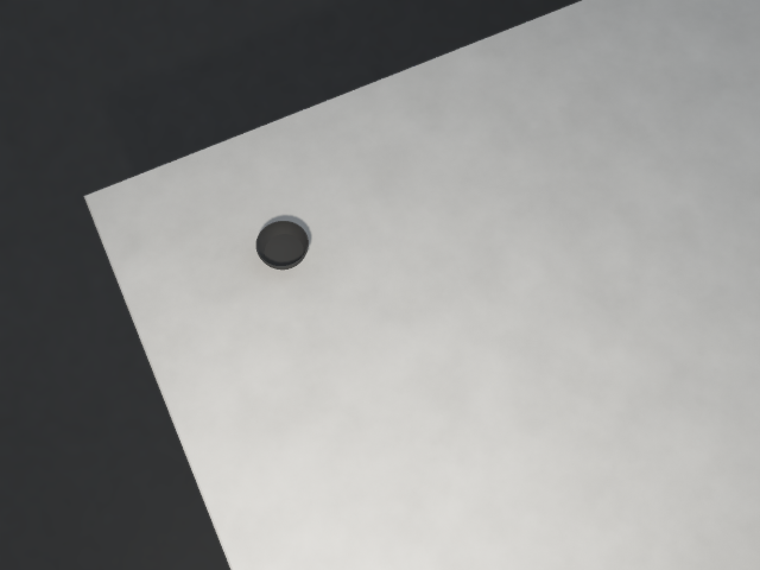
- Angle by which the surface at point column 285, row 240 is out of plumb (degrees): 88°
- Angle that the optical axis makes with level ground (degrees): 64°
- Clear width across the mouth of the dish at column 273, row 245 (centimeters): 5 cm
